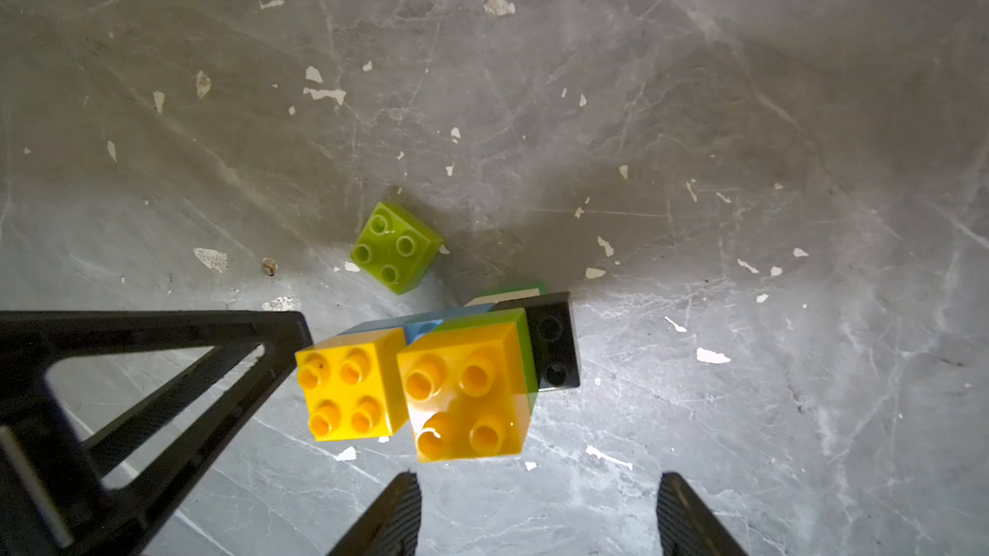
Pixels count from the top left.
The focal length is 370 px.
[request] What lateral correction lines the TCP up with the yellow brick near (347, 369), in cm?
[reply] Left: 6.4 centimeters.
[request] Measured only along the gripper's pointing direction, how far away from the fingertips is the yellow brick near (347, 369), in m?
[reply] 0.037 meters.
